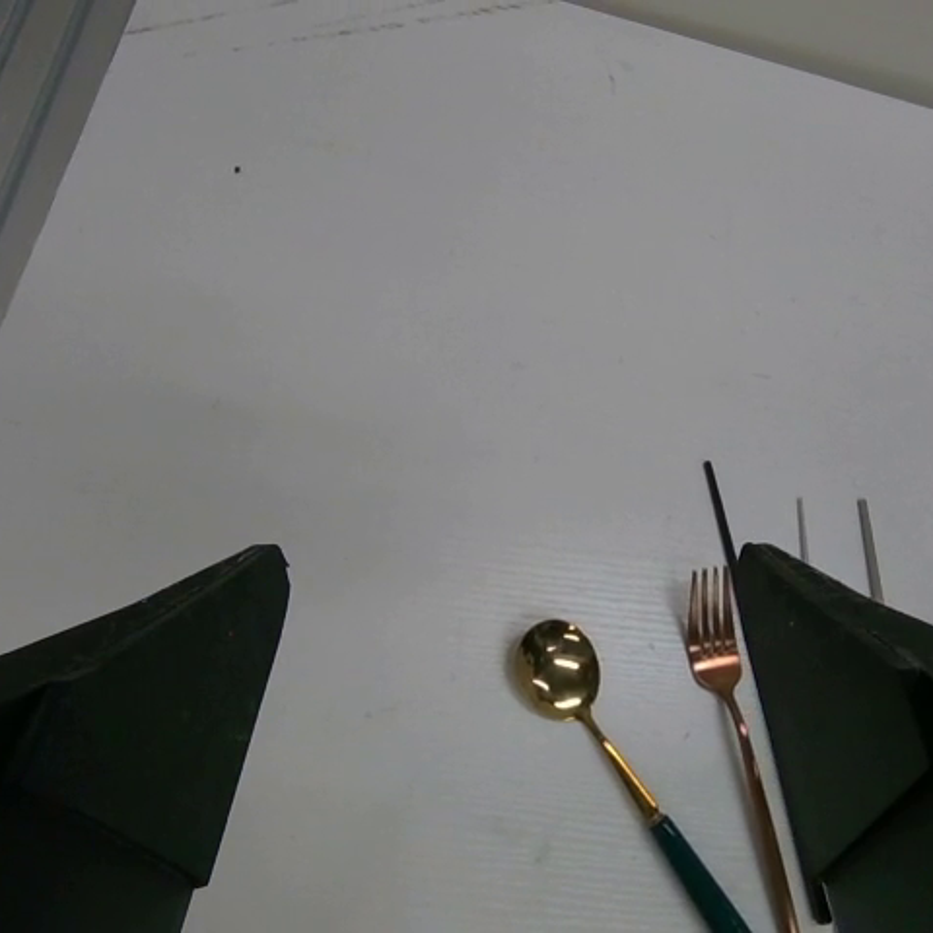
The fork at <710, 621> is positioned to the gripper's right.
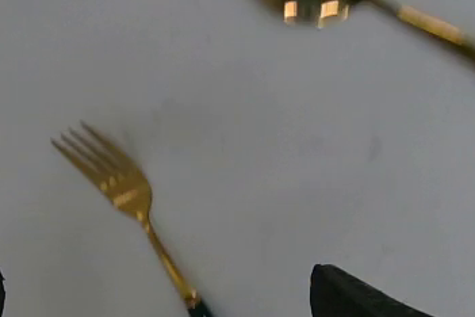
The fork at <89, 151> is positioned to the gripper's left.
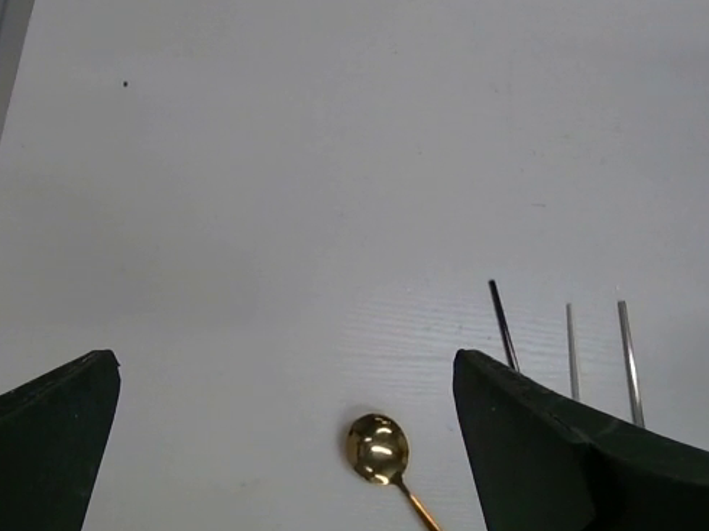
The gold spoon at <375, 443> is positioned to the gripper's right.
